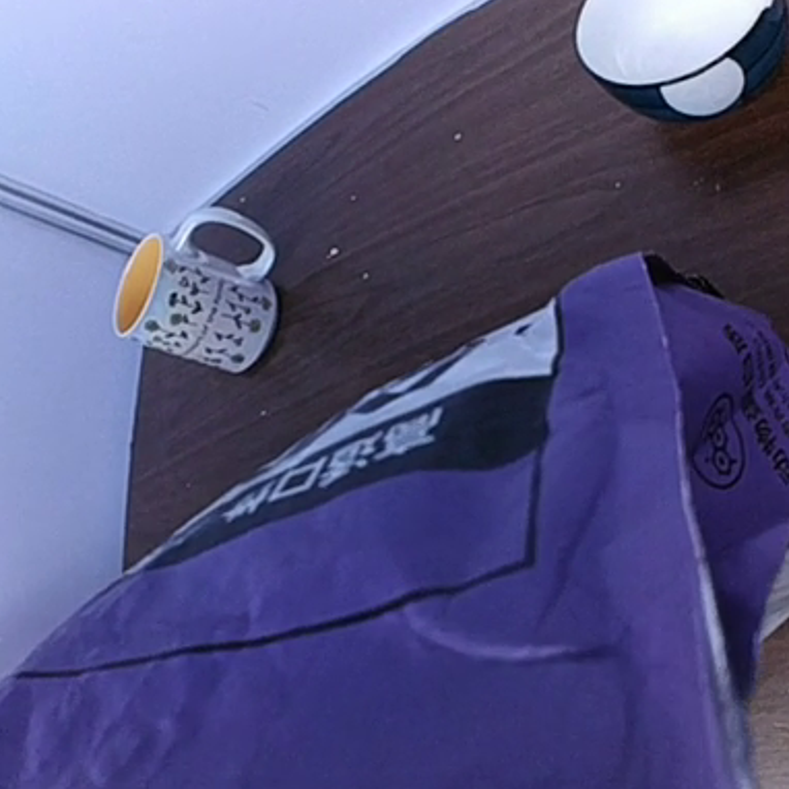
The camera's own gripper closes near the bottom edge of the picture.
the small bowl seen at column 684, row 23 height off gripper centerline, wrist view:
Up 14 centimetres
the small bowl seen at column 684, row 23 distance along gripper axis:
34 centimetres
lateral correction for the small bowl seen at column 684, row 23:
Right
